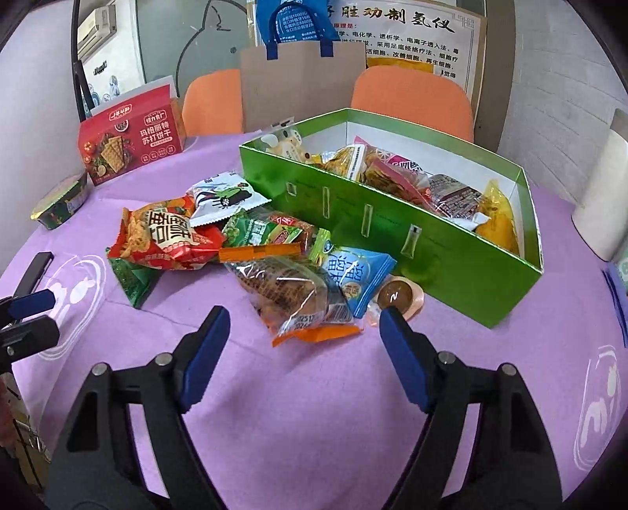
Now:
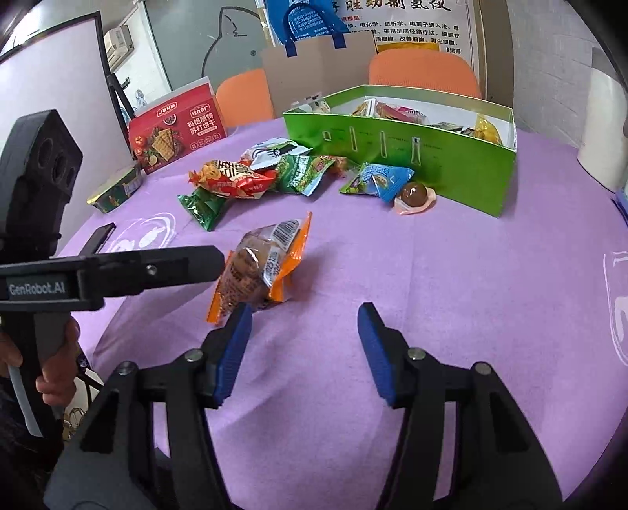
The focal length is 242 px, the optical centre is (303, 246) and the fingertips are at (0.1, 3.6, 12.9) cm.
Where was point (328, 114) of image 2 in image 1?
[296, 161]
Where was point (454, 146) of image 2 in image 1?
[464, 248]
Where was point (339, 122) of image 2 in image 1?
[309, 175]
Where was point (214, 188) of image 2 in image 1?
[142, 262]
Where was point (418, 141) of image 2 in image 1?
[417, 231]
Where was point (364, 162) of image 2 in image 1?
[335, 231]
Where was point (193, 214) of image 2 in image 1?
[119, 281]
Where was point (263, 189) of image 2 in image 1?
[205, 261]
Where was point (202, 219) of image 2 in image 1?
[127, 290]
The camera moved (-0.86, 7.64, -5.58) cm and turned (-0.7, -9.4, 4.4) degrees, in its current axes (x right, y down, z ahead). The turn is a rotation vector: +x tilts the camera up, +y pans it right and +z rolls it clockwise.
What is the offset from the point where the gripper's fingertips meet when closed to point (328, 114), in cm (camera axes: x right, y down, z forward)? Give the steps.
In image 1: (296, 161)
Lens distortion: too large to triangulate
Depth: about 23.8 cm
Right of the camera: about 2.8 cm
Down from the camera: about -14.6 cm
Offset = (right, down, depth) - fingertips = (2.8, -14.6, 23.8) - (0.1, 3.6, 12.9) = (2.7, -18.2, 10.9) cm
Between the fingers? no
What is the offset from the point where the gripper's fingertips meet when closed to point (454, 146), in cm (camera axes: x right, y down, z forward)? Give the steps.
In image 1: (464, 248)
Lens distortion: too large to triangulate
Depth: about 16.2 cm
Right of the camera: about 12.8 cm
Down from the camera: about -8.5 cm
Offset = (right, down, depth) - fingertips = (12.8, -8.5, 16.2) - (0.1, 3.6, 12.9) = (12.7, -12.1, 3.3) cm
Between the fingers? no
